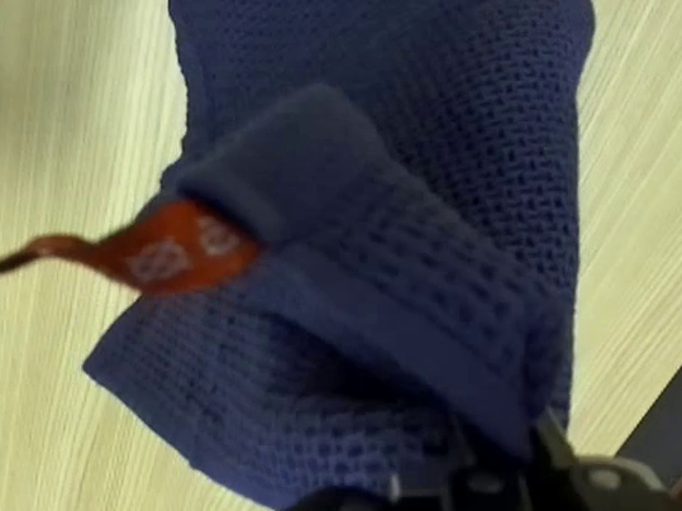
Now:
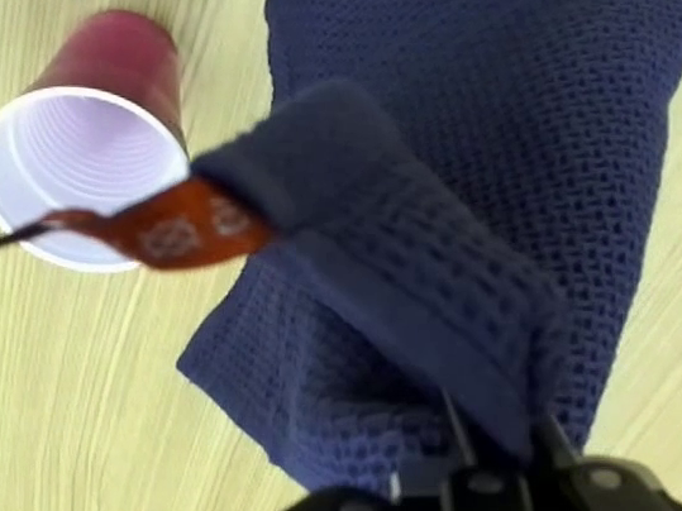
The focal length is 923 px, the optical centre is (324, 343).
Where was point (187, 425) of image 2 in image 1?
[29, 459]
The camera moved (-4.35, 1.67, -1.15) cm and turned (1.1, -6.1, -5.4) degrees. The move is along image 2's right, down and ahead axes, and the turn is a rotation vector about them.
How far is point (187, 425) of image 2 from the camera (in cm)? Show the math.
Same point in image 1: (29, 459)
Lens distortion: small
Corrected for the turn = (29, 459) rotated by (-1.1, 6.1, 5.4) degrees = (123, 450)
Parallax in x = 123 - 187 = -64 px
Pixels from centre = 123 - 324 = -201 px
Depth = (focal length · move right - pixels from centre · move ahead) / parallax = (923 · (-4.35) - (-201) · (-1.15)) / (-64) = (-4015.05 - 231.15) / (-64) = -4246.2 / (-64) = 66.3 cm
